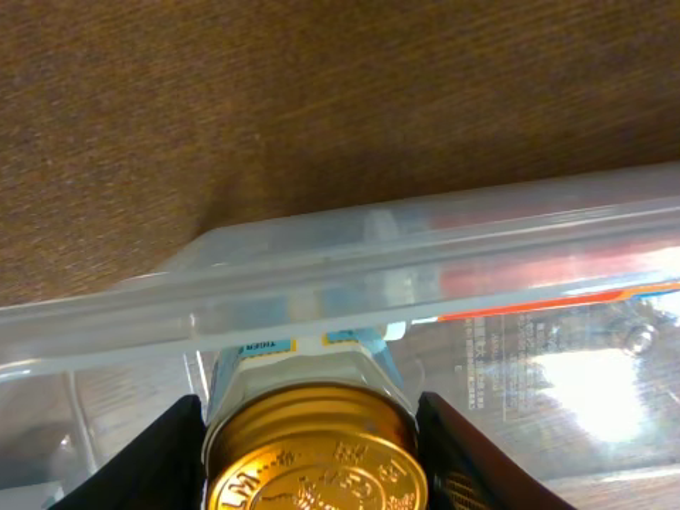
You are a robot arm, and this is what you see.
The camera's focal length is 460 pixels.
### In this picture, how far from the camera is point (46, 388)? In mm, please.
Looks like 154 mm.

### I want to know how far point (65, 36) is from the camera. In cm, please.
I'd estimate 13.1 cm.

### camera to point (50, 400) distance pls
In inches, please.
The depth is 6.1 in.

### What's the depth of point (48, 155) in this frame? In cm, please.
The camera is 13.8 cm from point (48, 155).

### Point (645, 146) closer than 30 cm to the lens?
Yes.

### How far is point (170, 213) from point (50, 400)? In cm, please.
8.0 cm

